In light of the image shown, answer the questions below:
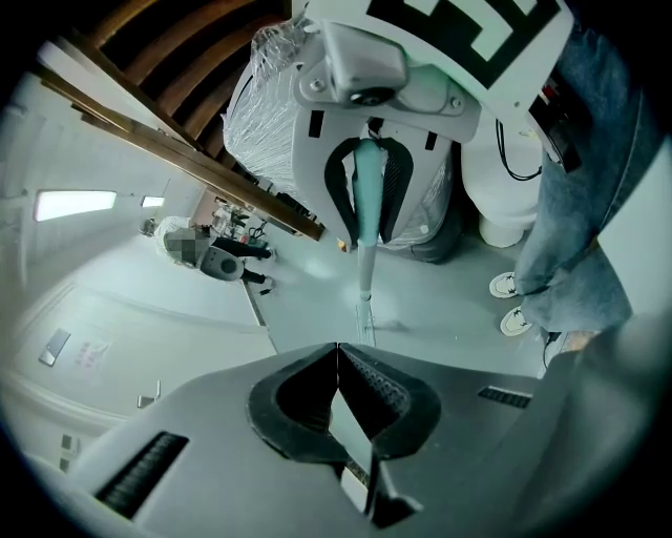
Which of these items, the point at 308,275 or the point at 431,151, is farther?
the point at 308,275

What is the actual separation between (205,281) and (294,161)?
10.437 ft

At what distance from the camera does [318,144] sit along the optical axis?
0.256 ft

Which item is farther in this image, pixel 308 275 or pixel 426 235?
pixel 308 275

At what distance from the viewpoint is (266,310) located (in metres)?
2.19

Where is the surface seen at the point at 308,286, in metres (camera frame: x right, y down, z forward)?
(-0.312, 0.201, 1.721)

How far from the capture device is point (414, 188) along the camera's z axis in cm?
10.6

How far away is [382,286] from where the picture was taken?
44.27 inches

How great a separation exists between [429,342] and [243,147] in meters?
1.32

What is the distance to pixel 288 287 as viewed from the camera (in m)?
1.98

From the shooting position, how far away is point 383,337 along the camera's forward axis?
98.7 centimetres

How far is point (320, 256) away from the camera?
174.5cm

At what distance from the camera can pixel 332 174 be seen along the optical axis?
9.7 centimetres

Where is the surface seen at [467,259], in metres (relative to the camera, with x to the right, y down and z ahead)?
(0.789, -0.055, 0.795)

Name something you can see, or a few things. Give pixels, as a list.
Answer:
- bright ceiling panel (77, 202)

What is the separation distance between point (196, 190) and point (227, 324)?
5.00m

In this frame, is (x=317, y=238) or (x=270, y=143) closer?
(x=270, y=143)

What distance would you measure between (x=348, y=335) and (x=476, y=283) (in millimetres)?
945
